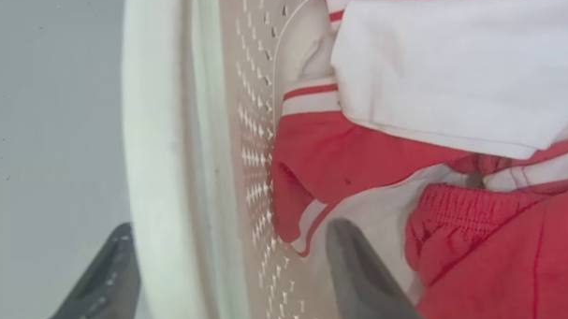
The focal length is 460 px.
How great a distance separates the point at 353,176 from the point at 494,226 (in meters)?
0.068

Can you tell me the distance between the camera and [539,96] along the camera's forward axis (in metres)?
0.222

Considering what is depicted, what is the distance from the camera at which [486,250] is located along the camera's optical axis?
0.210 m

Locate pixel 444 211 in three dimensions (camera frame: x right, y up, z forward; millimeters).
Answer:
(77, -25, 226)

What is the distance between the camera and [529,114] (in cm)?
22.4

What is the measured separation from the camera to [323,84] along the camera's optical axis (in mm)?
233

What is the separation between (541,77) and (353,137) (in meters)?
0.088

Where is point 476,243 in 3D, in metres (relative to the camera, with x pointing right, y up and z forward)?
(0.089, -0.039, 0.216)

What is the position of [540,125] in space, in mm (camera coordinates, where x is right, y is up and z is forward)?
(119, 15, 224)

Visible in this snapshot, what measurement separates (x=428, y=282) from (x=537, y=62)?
0.370ft

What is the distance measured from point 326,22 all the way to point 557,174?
0.131m

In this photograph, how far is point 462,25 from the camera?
0.724ft

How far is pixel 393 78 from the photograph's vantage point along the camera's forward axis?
0.229 meters

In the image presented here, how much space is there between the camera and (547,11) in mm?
217

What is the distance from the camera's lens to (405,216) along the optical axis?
0.804ft

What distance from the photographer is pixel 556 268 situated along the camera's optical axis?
0.194m
